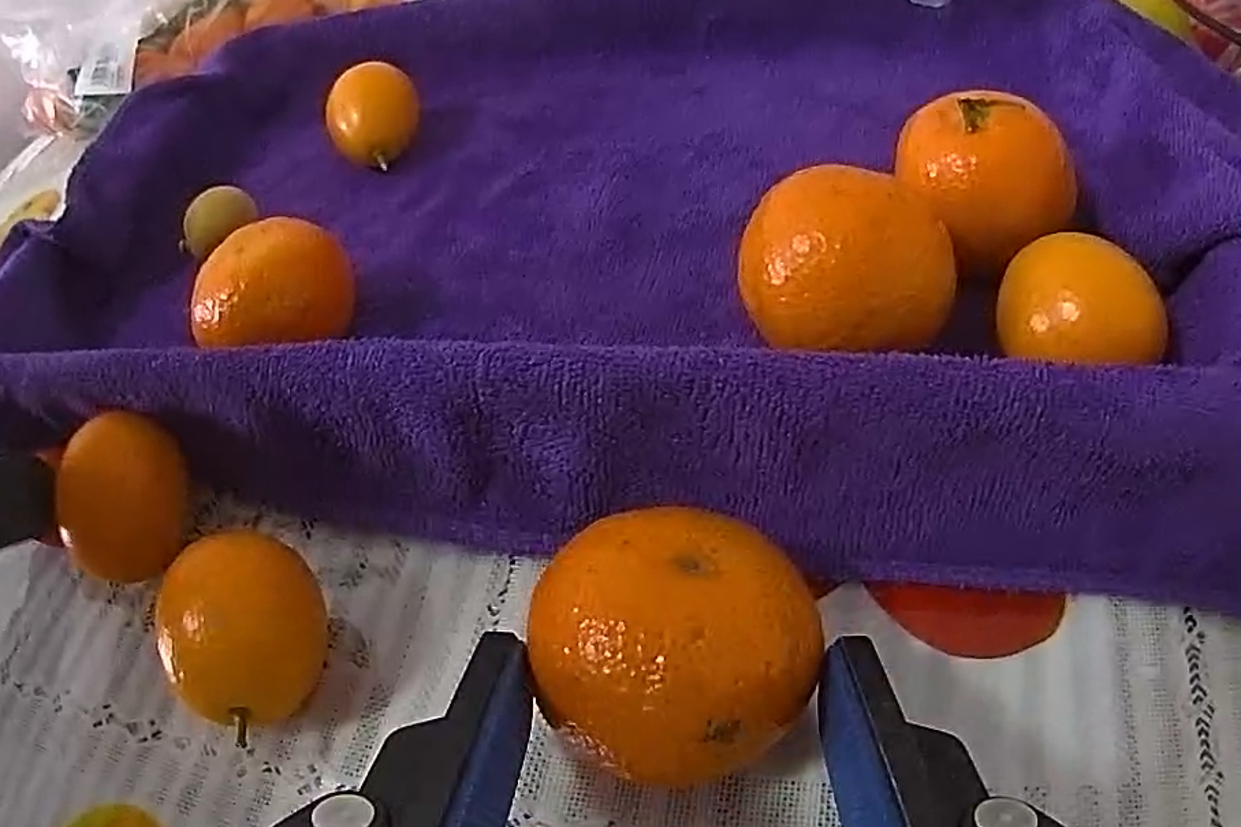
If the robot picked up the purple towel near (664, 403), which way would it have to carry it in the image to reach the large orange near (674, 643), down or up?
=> down
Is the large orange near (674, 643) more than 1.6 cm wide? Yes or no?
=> Yes.
